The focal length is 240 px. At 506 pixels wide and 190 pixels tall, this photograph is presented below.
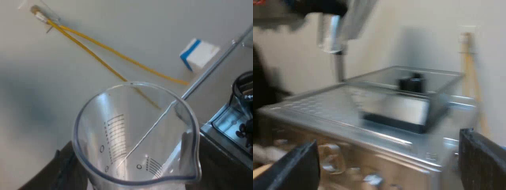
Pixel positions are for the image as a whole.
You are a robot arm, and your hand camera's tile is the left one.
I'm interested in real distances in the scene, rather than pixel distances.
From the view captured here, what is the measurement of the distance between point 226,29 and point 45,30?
0.650 m

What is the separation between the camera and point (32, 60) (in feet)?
3.012

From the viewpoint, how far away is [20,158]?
3.570 feet

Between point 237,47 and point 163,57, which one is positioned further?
point 163,57

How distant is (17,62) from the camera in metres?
0.901

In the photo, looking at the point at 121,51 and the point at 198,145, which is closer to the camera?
the point at 198,145

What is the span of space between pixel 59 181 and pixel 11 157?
113.1 cm

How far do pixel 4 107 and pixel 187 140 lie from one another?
995 mm

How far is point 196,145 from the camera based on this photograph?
102mm

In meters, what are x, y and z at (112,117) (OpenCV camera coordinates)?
(-0.010, 0.010, 0.140)

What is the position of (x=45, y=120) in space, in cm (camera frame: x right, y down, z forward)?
(-36.3, 8.3, 104.2)

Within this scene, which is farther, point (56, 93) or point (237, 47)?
point (56, 93)

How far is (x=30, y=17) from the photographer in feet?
2.787

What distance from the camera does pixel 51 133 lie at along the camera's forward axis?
108.5 centimetres

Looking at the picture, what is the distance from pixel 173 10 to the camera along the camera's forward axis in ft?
3.288

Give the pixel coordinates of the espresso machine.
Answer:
(225, 138)

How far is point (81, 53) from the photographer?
38.20 inches

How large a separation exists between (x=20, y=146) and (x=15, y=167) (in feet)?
0.384

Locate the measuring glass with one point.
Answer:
[134,134]
